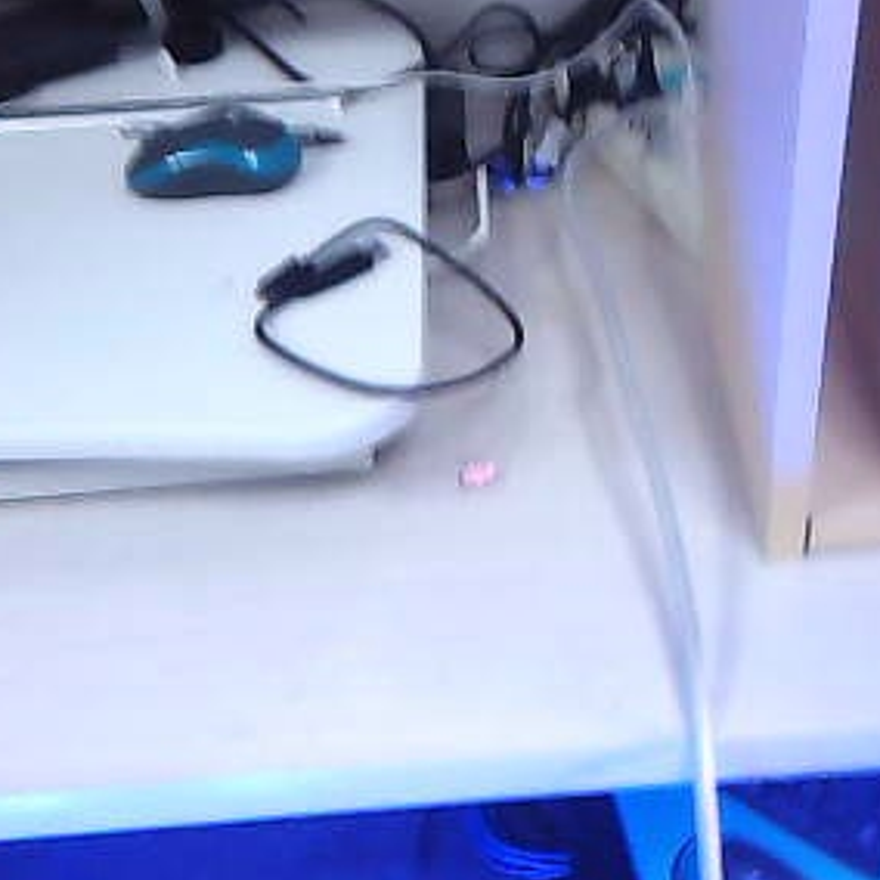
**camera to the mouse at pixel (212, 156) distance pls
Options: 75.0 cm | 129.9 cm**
75.0 cm

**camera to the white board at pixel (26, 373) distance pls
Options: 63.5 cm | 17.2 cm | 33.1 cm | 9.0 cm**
63.5 cm

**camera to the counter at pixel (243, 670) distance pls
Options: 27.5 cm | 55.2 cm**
55.2 cm

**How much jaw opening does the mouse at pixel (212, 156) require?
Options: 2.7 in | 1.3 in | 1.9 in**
1.9 in

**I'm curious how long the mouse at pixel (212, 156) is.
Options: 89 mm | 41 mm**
89 mm

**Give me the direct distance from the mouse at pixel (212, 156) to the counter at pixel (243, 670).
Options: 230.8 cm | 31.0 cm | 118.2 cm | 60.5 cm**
31.0 cm

